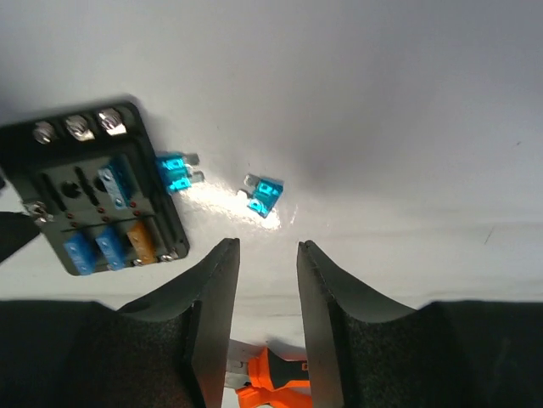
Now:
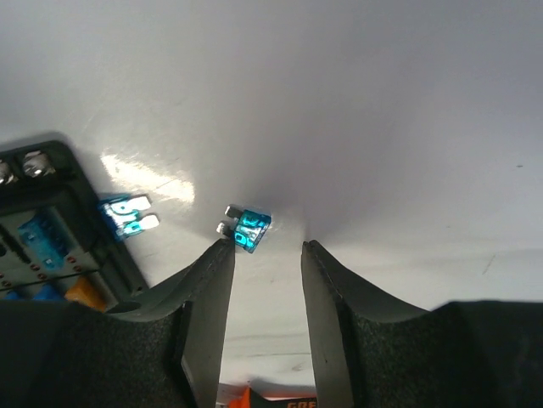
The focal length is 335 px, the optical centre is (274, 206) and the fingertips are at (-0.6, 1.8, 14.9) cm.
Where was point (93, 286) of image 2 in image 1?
[148, 230]
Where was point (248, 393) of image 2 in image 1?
[266, 353]
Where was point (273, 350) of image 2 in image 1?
[291, 311]
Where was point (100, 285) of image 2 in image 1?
[153, 229]
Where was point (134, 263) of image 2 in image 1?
[178, 218]
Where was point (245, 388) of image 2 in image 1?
[263, 348]
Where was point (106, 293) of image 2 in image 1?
[157, 238]
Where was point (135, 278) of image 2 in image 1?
[179, 230]
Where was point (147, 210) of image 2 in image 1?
[195, 168]
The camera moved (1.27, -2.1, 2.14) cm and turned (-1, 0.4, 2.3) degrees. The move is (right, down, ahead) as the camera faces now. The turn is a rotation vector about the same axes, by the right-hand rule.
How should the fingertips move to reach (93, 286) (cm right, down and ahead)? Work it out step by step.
Same point in image 1: (148, 230)
Lens distortion: small
Without the rotation = (148, 230) rotated by (1, -0.4, -2.3) degrees = (146, 229)
Disparity in y = 229 - 286 = -57 px
Pixels from centre = 229 - 206 = 23 px
Depth = (focal length * move down - pixels from centre * move ahead) / disparity = (335 * (-2.1) - 23 * 2.14) / (-57) = (-703.5 - 49.22) / (-57) = -752.72 / (-57) = 13.2 cm
Right of the camera = (x - centre x) * depth / focal length = (93 - 274) * 13.2 / 335 = -7.1 cm
Down from the camera = (y - centre y) * depth / focal length = (286 - 206) * 13.2 / 335 = 3.2 cm
From the fingertips = (right, down, depth) - fingertips = (-7.1, 3.2, 13.2) - (-0.6, 1.8, 14.9) = (-6.5, 1.4, -1.7) cm
Between the fingers? no
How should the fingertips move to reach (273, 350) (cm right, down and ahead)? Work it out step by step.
Same point in image 1: (291, 311)
Lens distortion: small
Without the rotation = (291, 311) rotated by (1, -0.4, -2.3) degrees = (293, 304)
Disparity in y = 304 - 350 = -46 px
Pixels from centre = 304 - 206 = 98 px
Depth = (focal length * move down - pixels from centre * move ahead) / disparity = (335 * (-2.1) - 98 * 2.14) / (-46) = (-703.5 - 209.72) / (-46) = -913.22 / (-46) = 19.9 cm
Right of the camera = (x - centre x) * depth / focal length = (273 - 274) * 19.9 / 335 = -0.1 cm
Down from the camera = (y - centre y) * depth / focal length = (350 - 206) * 19.9 / 335 = 8.6 cm
From the fingertips = (right, down, depth) - fingertips = (-0.1, 8.6, 19.9) - (-0.6, 1.8, 14.9) = (0.5, 6.8, 5.0) cm
Between the fingers? no
